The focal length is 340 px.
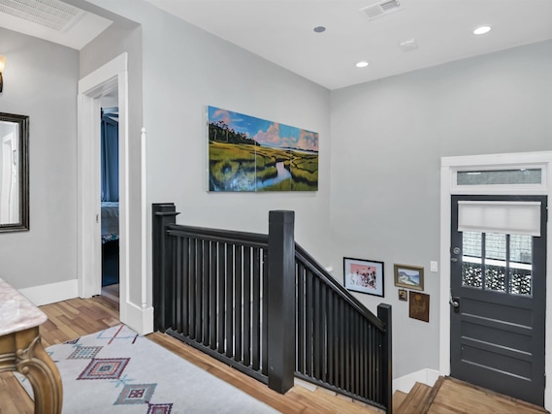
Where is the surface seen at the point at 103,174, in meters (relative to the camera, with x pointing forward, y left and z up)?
(6.90, 3.59, 0.68)

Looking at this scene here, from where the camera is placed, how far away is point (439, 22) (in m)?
3.28

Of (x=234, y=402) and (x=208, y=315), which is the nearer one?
(x=234, y=402)

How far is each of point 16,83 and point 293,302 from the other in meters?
3.27

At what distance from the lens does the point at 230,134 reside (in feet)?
11.5

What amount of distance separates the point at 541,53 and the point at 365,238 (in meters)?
2.93

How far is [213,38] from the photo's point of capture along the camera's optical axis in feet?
11.1

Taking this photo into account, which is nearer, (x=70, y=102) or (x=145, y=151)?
(x=145, y=151)

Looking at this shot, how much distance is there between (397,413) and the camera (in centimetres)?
398

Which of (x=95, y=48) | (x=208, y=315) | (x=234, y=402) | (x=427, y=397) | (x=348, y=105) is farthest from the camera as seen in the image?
(x=348, y=105)

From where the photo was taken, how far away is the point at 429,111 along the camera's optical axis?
4.49 m

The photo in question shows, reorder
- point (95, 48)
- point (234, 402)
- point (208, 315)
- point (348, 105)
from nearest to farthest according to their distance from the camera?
point (234, 402), point (208, 315), point (95, 48), point (348, 105)

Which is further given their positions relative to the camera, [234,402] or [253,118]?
[253,118]

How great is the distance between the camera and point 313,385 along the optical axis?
2.44 meters

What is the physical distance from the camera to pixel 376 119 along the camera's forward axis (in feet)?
16.1

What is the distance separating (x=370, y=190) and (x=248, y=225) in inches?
83.0

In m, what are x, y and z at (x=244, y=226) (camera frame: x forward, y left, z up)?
(3.76, 0.35, -0.22)

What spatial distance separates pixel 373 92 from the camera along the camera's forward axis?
490 cm

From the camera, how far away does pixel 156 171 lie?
2.84 m

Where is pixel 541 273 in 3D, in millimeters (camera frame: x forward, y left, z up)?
(3835, -2944, -743)

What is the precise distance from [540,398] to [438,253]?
1.86 metres

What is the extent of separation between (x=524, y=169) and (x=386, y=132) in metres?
1.67

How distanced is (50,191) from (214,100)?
1904 millimetres
